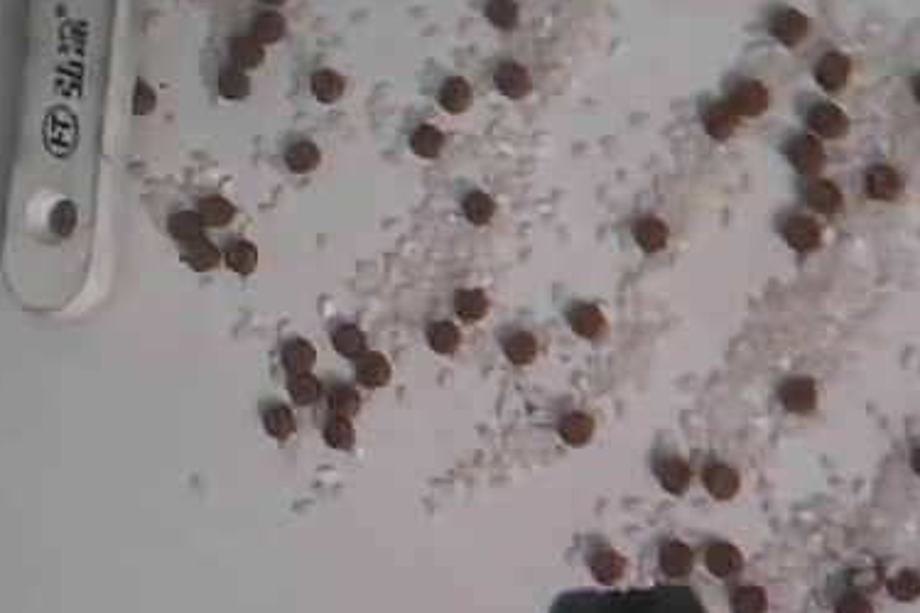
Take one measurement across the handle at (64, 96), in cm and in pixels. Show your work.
Actual size ≈ 2.4 cm
Edges: (24, 92), (126, 103)
Size in the image = √((126 - 24)² + (103 - 92)²) = 103 px
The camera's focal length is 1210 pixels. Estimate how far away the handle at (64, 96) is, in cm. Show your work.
Distance from the camera = focal length · actual size / size in the image = 1210 · 2.4 / 103 = 28.2 cm
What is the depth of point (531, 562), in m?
0.27
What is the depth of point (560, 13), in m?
0.27
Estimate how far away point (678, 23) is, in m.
0.26
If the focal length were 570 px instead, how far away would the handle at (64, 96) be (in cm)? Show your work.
Distance from the camera = focal length · actual size / size in the image = 570 · 2.4 / 103 = 13.3 cm
